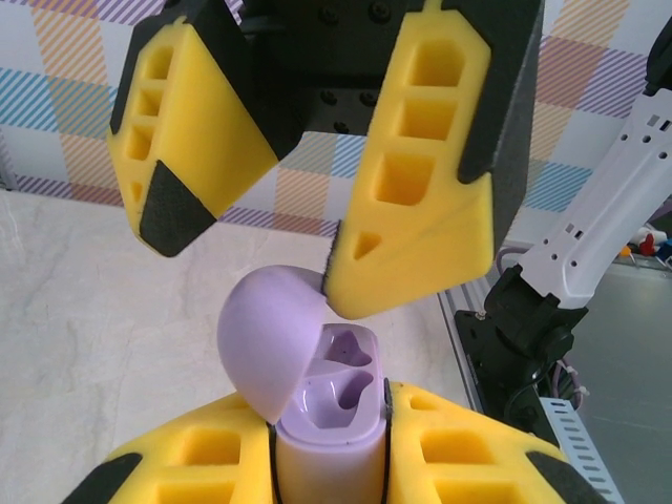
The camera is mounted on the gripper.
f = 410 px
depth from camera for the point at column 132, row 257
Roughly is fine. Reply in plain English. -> The point at column 132, row 257 sits 560 mm from the camera.
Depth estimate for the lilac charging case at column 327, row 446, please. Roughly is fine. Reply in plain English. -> Looking through the camera, the lilac charging case at column 327, row 446 is about 63 mm away.
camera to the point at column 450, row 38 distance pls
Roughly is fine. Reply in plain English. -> The camera is separated from the point at column 450, row 38 by 76 mm.
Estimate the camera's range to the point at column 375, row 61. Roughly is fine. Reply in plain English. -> The point at column 375, row 61 has a depth from the camera of 128 mm.
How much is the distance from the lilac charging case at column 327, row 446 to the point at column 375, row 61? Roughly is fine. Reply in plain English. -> The vector from the lilac charging case at column 327, row 446 to the point at column 375, row 61 has a length of 112 mm.
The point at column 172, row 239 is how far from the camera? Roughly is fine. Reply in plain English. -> The point at column 172, row 239 has a depth from the camera of 120 mm.
